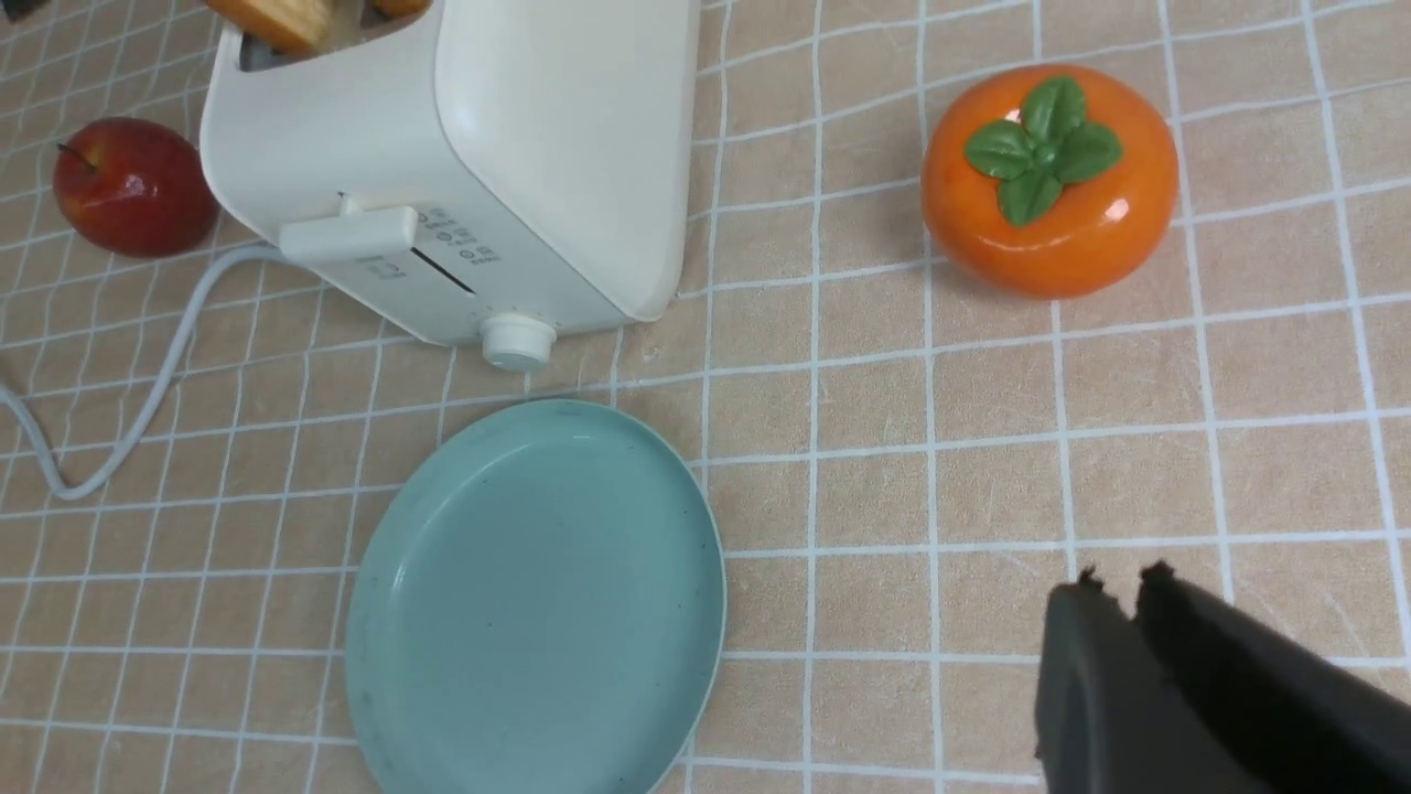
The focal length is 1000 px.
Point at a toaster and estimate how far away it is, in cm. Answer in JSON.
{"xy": [453, 158], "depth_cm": 32.1}
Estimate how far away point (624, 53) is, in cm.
39.2
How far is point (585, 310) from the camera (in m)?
0.417
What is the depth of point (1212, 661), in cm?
9.1
